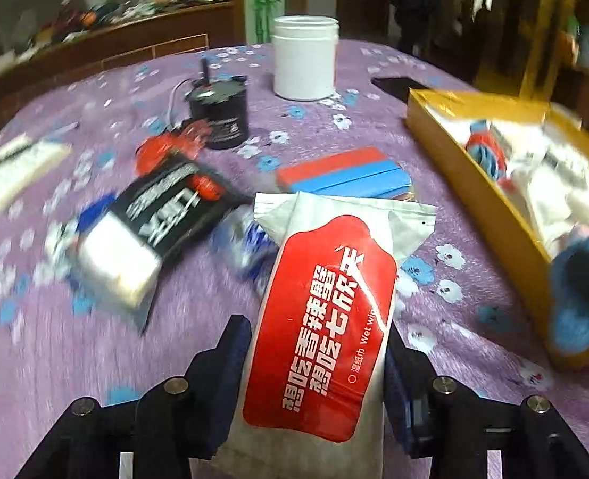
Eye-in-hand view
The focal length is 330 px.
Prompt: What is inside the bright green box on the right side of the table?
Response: The box is yellow, not green; it holds assorted items.

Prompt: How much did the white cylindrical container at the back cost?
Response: The photo can't tell us its price.

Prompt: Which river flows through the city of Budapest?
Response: The Danube flows through Budapest.

Prompt: How far does the wet-wipe pack at <325, 330> sit from the surface at <142, 388>? A rough figure will do.
Response: 109 millimetres

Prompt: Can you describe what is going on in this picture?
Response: A black gripper is at a packet with a red label and white Chinese characters, over a table with a purple flowered cloth. Other colourful wrappers and small items are scattered behind it, along with a white cylindrical container. A yellow-sided box with assorted things in it stands on the right.

